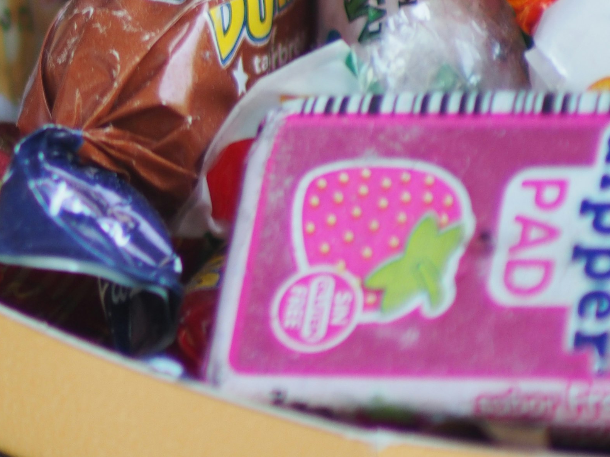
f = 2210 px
The z-distance from the camera to the brown chocolate candy wrapper at (170, 50) is 21 centimeters.
The distance from the camera to the navy blue foil wrapper at (88, 235) is 19 centimeters.
